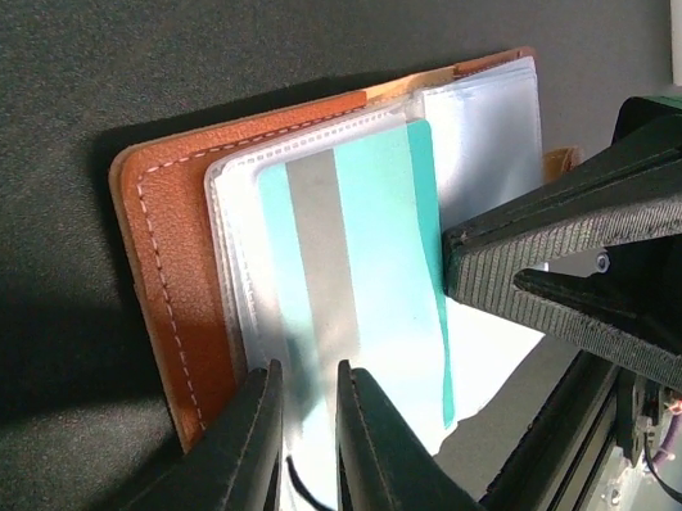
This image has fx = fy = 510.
Describe the move, relative to the hand, that would put the fingertips at the leather @ (157, 176). Round it. Left by 0.02 metres, up by 0.04 metres, forward by 0.00 metres.
